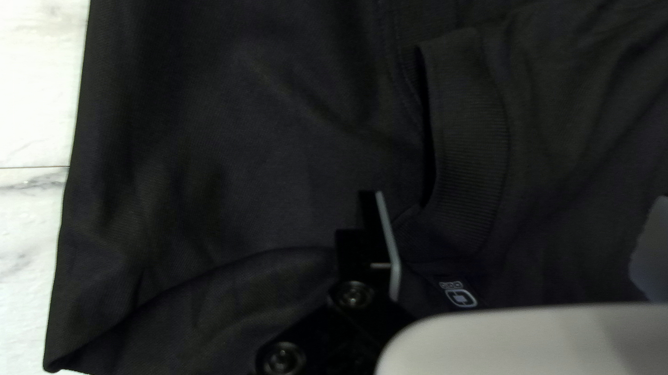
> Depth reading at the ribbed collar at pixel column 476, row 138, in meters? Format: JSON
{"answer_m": 0.183}
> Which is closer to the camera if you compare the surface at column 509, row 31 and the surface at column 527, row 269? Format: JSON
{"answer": "surface at column 509, row 31"}
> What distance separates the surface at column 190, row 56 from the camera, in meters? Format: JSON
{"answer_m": 0.173}
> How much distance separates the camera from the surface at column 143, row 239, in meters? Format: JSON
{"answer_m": 0.180}
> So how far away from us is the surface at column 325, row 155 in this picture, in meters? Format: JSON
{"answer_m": 0.189}
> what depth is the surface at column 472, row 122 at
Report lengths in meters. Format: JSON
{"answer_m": 0.183}
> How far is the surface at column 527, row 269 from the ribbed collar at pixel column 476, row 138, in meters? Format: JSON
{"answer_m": 0.096}
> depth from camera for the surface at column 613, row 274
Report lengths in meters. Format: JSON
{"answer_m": 0.259}
